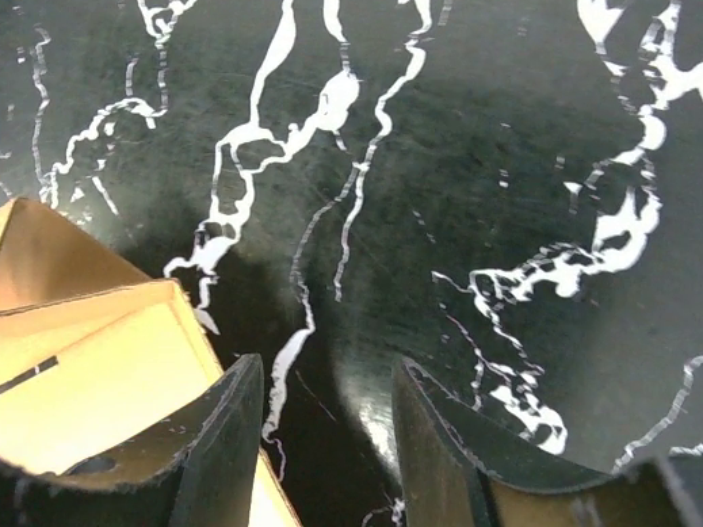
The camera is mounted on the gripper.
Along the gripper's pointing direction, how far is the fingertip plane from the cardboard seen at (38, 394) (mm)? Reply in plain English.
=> Along where the gripper points, the separation between its tips and the cardboard seen at (38, 394) is 34 millimeters.
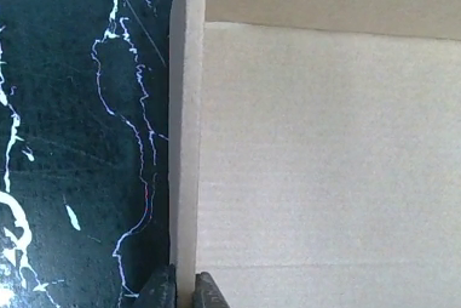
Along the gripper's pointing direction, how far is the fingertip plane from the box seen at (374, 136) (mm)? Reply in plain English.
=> Along where the gripper points, the separation between its tips and the box seen at (374, 136) is 68 millimeters.
